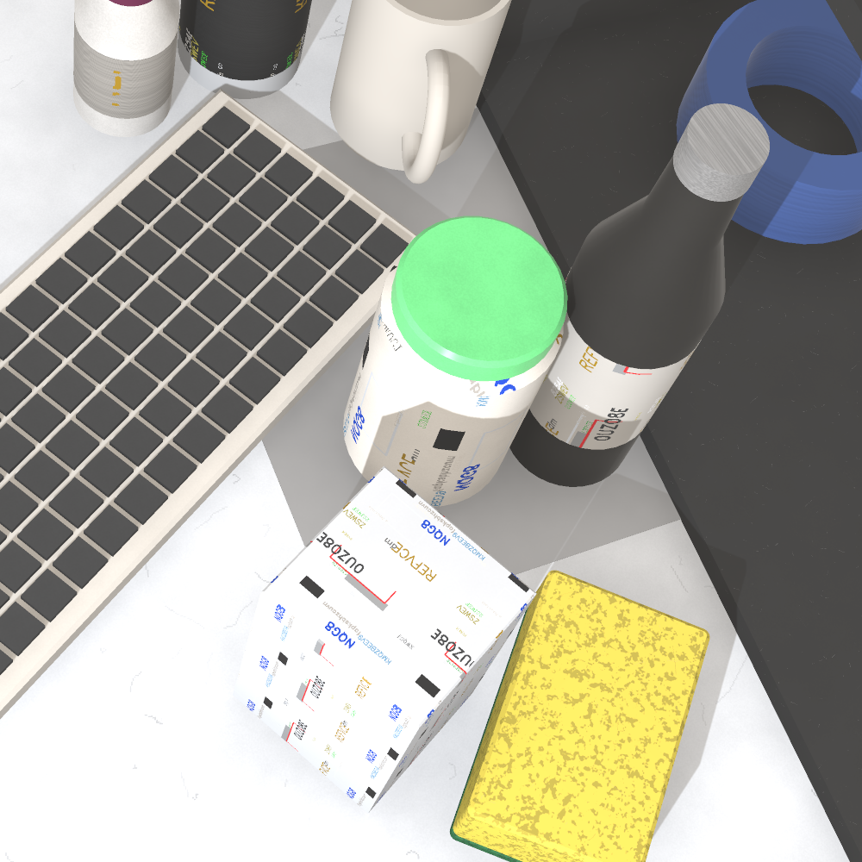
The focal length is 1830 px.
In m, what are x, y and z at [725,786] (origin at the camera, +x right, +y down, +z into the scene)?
(0.126, 0.152, 0.782)

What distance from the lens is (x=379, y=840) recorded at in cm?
74.5

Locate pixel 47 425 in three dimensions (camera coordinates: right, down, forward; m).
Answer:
(-0.163, -0.002, 0.779)

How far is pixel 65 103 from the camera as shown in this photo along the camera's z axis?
873 millimetres

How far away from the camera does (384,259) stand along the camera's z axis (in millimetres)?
846

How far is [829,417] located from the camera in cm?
85.8

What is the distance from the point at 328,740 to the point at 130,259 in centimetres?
24.5

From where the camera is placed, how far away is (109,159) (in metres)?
0.863

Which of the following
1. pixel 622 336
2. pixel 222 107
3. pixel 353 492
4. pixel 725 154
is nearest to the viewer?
pixel 725 154

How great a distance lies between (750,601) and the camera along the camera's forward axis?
80.9cm

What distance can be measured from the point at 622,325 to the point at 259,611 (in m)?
0.177

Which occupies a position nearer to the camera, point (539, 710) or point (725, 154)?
point (725, 154)

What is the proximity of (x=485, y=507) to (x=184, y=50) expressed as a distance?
26.8 centimetres

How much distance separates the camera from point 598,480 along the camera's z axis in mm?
833

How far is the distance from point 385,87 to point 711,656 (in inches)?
11.63

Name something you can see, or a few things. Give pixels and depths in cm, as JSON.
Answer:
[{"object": "sponge", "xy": [582, 729], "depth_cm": 73.8}, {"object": "bottle", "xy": [640, 302], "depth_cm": 69.8}]

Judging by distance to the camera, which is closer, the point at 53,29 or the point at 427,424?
the point at 427,424

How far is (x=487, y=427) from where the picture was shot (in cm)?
74.1
